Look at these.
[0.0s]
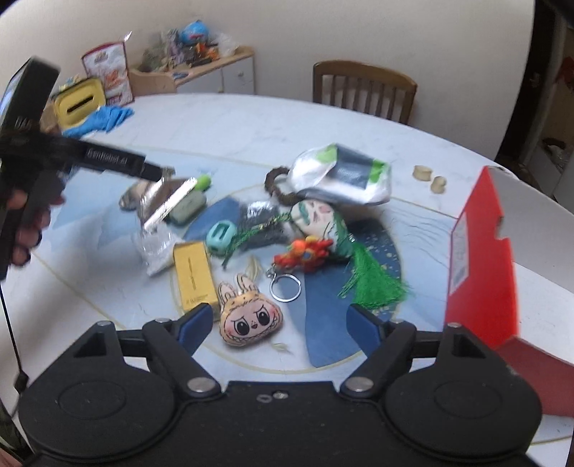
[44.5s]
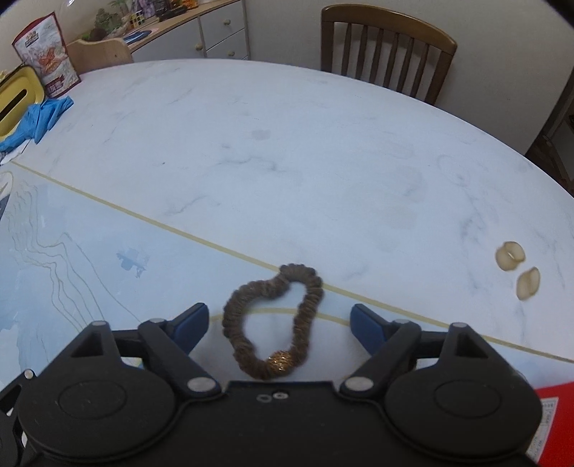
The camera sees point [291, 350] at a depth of 0.158 meters.
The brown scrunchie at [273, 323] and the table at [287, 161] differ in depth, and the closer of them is the brown scrunchie.
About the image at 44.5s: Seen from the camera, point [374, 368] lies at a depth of 0.064 meters.
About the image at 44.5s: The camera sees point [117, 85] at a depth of 0.370 meters.
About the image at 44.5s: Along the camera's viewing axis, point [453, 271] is 0.190 meters out.
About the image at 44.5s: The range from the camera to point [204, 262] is 0.199 meters.
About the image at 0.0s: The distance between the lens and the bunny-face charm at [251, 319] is 0.206 meters.
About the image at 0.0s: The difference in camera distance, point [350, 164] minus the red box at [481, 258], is 0.094 meters.
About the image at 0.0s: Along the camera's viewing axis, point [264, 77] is 1.169 meters out.
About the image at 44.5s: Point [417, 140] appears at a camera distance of 0.263 meters.
